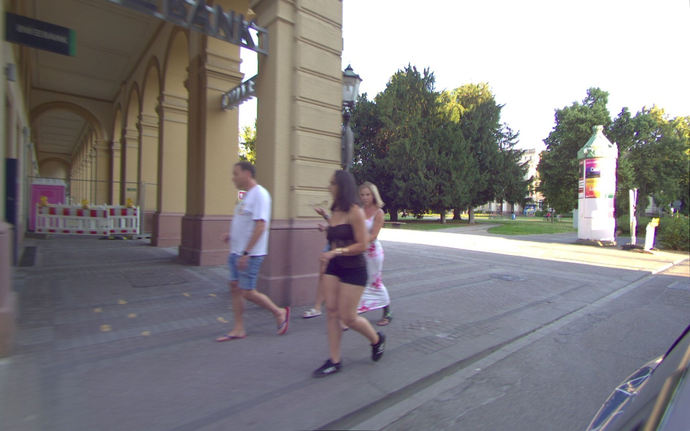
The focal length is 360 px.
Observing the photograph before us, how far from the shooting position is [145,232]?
1300 cm

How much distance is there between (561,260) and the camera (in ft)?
34.0

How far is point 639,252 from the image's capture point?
508 inches

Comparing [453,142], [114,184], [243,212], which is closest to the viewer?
[243,212]

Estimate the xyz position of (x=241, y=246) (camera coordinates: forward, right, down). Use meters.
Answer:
(3.64, -1.01, 0.34)

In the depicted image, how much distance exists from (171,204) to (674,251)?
1882 cm

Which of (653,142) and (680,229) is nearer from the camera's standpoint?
(680,229)

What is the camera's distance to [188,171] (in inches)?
334

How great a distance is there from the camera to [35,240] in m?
11.2

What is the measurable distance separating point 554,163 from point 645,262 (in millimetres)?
28162

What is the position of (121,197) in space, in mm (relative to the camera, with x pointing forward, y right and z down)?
(16058, -9851, -600)

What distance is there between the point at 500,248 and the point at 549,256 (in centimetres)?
202

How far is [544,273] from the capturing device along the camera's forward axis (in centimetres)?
818

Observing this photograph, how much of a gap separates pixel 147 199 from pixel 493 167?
30452 mm

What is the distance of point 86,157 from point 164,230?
18074mm

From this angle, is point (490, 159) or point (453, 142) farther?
point (490, 159)

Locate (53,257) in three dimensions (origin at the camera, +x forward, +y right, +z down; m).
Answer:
(7.98, -6.43, 1.00)

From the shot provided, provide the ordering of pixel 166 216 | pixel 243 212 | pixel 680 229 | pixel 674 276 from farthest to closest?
pixel 680 229 > pixel 166 216 > pixel 674 276 > pixel 243 212

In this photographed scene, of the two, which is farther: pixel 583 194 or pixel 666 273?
pixel 583 194

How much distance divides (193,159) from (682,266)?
13.4m

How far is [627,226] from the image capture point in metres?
24.0

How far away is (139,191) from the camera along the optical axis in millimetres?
13351

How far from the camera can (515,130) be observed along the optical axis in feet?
115
